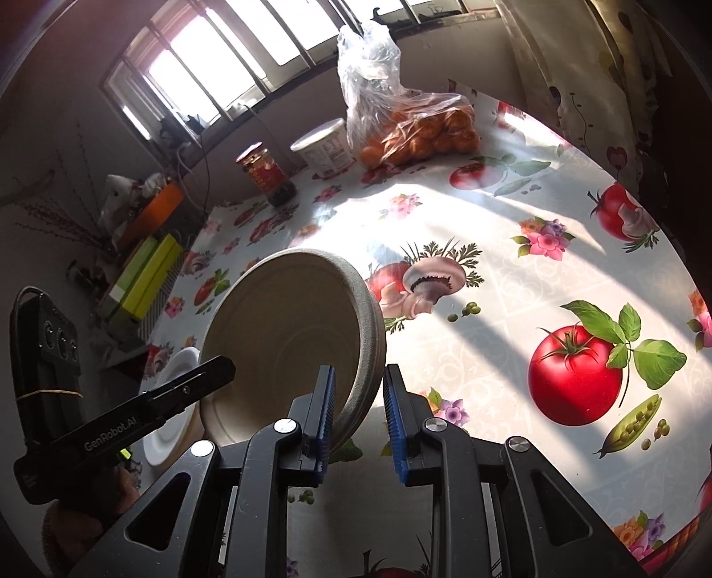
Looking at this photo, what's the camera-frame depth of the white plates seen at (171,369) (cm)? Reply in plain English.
The depth of the white plates seen at (171,369) is 33.3 centimetres.
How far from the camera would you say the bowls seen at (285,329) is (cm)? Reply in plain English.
The depth of the bowls seen at (285,329) is 19.1 centimetres.
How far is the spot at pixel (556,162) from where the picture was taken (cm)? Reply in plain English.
Along the camera's viewing axis, the spot at pixel (556,162) is 22.4 centimetres out.
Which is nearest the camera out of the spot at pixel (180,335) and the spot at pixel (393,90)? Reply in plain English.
Of the spot at pixel (180,335) and the spot at pixel (393,90), the one in front from the camera's view is the spot at pixel (393,90).
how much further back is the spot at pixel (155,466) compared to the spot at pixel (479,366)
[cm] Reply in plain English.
From the camera, the spot at pixel (155,466) is more distant than the spot at pixel (479,366) by 5.2 centimetres.
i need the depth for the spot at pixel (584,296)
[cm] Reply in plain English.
The spot at pixel (584,296) has a depth from the camera of 14.8 centimetres.
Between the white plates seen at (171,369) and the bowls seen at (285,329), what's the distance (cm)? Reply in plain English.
Going straight from the white plates seen at (171,369) to the bowls seen at (285,329) covers 27.6 centimetres.
